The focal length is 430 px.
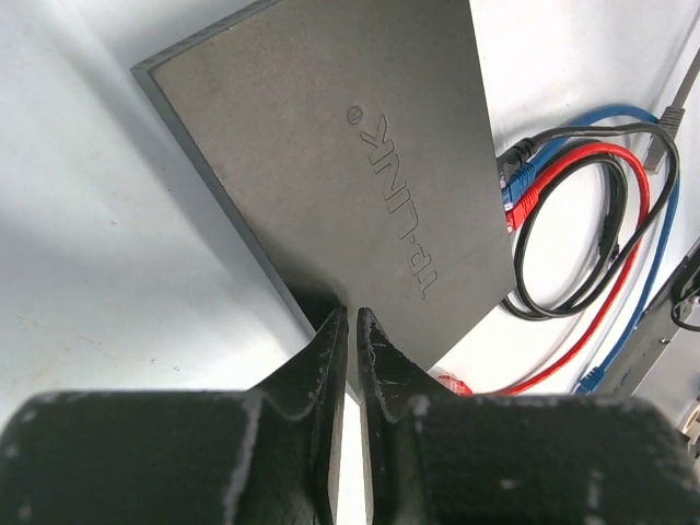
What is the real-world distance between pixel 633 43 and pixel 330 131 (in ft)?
0.712

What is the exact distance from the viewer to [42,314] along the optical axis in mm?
115

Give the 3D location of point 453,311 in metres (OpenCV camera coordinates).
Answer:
(0.043, 0.019, 0.183)

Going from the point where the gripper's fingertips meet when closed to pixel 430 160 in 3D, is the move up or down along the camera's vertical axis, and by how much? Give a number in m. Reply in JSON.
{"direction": "up", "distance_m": 0.054}

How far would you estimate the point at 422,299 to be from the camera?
6.63 inches

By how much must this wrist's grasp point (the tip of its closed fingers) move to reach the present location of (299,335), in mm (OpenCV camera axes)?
(-20, 10, 21)

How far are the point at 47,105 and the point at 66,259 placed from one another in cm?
3.9

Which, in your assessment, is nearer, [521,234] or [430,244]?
[430,244]

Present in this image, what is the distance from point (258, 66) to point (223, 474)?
9.7cm

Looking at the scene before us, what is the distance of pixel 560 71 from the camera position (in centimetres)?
20.8

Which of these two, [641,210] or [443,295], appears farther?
[641,210]

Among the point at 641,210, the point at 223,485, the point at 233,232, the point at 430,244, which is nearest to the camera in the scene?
the point at 223,485

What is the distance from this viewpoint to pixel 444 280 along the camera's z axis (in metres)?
0.173

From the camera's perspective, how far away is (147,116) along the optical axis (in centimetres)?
11.2

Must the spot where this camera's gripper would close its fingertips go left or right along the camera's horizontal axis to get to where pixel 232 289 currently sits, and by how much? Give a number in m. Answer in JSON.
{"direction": "left", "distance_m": 0.039}

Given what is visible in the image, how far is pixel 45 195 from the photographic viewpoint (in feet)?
0.346

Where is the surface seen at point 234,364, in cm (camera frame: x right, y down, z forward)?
(-4.4, 3.6, 15.7)

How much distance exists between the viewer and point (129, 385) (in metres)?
0.136

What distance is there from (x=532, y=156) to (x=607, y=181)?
4.09 inches

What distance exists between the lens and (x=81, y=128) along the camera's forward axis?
105 mm

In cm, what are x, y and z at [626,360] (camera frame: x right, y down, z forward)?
(27.7, 9.6, 43.0)

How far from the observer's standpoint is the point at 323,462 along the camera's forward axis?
0.225 ft

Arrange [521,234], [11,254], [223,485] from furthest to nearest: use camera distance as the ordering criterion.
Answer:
[521,234] > [11,254] > [223,485]

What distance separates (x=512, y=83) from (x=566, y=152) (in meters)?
0.060

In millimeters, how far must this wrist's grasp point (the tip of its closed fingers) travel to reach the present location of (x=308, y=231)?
38

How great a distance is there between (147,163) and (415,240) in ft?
0.295

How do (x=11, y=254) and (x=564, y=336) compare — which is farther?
(x=564, y=336)
